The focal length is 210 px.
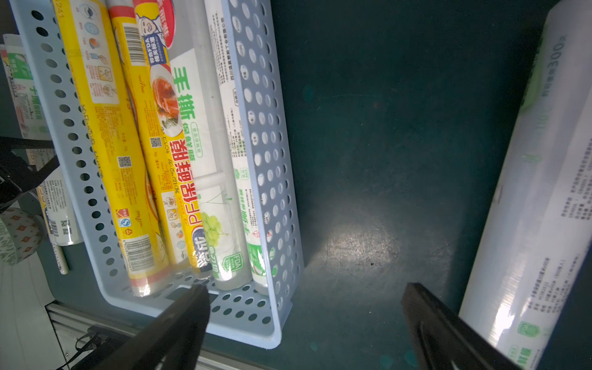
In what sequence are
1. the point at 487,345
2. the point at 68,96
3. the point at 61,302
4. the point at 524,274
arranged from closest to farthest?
the point at 487,345
the point at 524,274
the point at 68,96
the point at 61,302

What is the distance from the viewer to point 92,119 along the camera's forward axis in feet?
0.68

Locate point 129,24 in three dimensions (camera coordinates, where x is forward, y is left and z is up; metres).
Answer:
(0.219, 0.179, 0.156)

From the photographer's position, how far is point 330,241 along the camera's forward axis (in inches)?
9.10

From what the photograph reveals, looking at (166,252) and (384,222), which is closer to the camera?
(384,222)

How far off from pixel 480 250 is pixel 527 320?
46 millimetres

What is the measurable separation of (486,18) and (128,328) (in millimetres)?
677

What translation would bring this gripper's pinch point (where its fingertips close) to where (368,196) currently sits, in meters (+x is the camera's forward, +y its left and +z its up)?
(0.113, -0.066, 0.038)

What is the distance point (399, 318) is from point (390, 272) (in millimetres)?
51

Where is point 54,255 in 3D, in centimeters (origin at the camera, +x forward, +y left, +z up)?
(47.1, 55.4, -15.6)

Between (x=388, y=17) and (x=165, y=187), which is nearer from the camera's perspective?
(x=388, y=17)

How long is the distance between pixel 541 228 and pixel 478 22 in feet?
0.47

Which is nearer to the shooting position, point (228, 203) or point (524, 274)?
point (524, 274)

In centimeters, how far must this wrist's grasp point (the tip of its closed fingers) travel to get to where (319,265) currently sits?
15.3

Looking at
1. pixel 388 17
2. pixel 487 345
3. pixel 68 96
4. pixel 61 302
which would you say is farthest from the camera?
pixel 61 302

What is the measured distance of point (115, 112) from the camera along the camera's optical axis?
215 millimetres

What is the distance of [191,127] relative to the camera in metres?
0.20

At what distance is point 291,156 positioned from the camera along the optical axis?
22.7 centimetres

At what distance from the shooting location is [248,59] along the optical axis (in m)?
0.15

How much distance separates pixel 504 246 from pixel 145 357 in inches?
8.18

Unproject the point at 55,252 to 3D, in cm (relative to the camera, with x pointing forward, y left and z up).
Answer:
(44.7, 52.5, -14.2)

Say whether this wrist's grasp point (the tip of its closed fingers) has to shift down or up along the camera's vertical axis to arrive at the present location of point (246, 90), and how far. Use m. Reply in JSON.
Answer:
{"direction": "up", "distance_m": 0.110}

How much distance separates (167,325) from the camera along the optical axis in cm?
7.2

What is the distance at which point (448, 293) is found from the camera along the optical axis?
0.653 feet

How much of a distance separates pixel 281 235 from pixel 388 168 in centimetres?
11.5

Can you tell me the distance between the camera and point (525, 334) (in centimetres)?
14.4

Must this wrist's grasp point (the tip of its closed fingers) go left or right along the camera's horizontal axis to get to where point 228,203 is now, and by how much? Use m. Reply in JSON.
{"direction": "left", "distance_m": 0.076}
